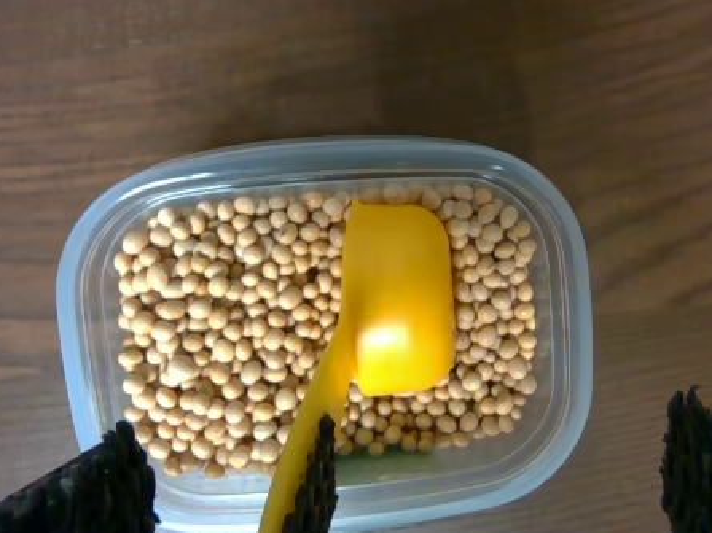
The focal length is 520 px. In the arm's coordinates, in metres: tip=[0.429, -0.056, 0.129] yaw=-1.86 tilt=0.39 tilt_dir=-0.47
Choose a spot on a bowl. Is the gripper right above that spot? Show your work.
Bowl: at (402, 489)
Where the gripper would land: (377, 386)
Offset right in the image ≈ 0.009 m
Offset up in the image ≈ -0.036 m
Image right, in the arm's axes = (cos(yaw), sin(yaw)) = (cos(-1.86), sin(-1.86)) = (-0.285, -0.958)
Image up, in the arm's axes = (-sin(yaw), cos(yaw)) = (0.958, -0.285)
Move = offset right · image right + offset up · image up = 0.009 · (-0.285, -0.958) + (-0.036) · (0.958, -0.285) = (-0.037, 0.002) m
Target = tip + move = (0.429, -0.056) + (-0.037, 0.002) = (0.392, -0.054) m
Distance to move = √((-0.037)² + 0.002²) = 0.037 m
Lined up (within 0.02 m)? 0.037 ≥ 0.02, so no
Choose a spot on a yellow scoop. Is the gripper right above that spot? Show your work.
Yellow scoop: at (391, 346)
Where the gripper would land: (377, 386)
Offset right in the image ≈ 0.005 m
Offset up in the image ≈ 0.013 m
Image right, in the arm's axes = (cos(yaw), sin(yaw)) = (cos(-1.86), sin(-1.86)) = (-0.285, -0.958)
Image up, in the arm's axes = (-sin(yaw), cos(yaw)) = (0.958, -0.285)
Move = offset right · image right + offset up · image up = 0.005 · (-0.285, -0.958) + 0.013 · (0.958, -0.285) = (0.011, -0.008) m
Target = tip + move = (0.429, -0.056) + (0.011, -0.008) = (0.440, -0.064) m
Distance to move = √(0.011² + (-0.008)²) = 0.014 m
Lined up (within 0.02 m)? 0.014 < 0.02, so yes
